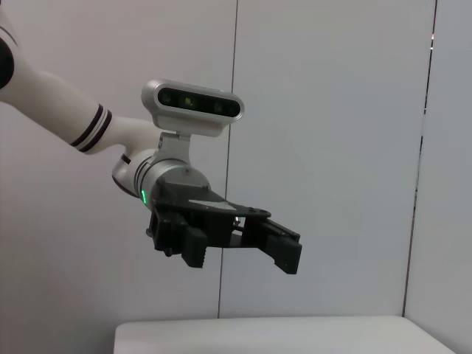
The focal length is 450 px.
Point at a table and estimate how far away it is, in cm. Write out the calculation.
Position in the image: (279, 335)
Endpoints: (115, 334), (429, 334)
Size in pixels = 429 - 115 = 314 px
True size ≈ 65.4 cm
Distance from the camera = focal length × true size / size in pixels = 450 × 65.4 / 314 = 93.7 cm
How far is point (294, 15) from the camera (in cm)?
93.0
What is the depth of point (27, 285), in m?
0.884
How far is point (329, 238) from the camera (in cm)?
101.1
